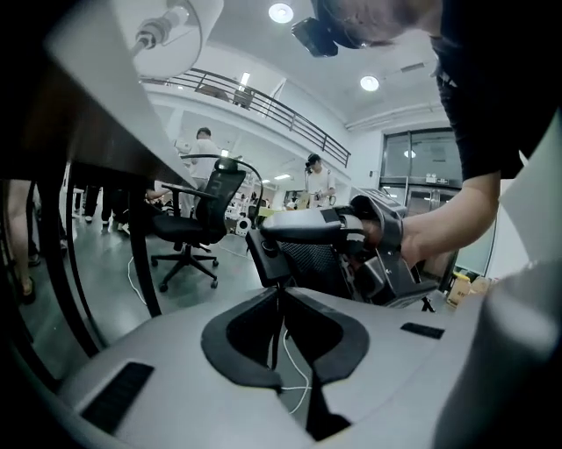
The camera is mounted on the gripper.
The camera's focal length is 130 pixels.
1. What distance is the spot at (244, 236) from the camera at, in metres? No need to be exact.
approximately 2.83 metres
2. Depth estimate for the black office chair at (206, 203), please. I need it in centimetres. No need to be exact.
approximately 81 centimetres
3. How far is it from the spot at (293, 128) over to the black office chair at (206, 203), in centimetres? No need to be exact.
approximately 373 centimetres
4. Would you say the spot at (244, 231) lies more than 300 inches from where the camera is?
no
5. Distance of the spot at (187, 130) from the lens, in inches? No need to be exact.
approximately 108 inches
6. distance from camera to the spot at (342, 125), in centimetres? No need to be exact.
approximately 416 centimetres
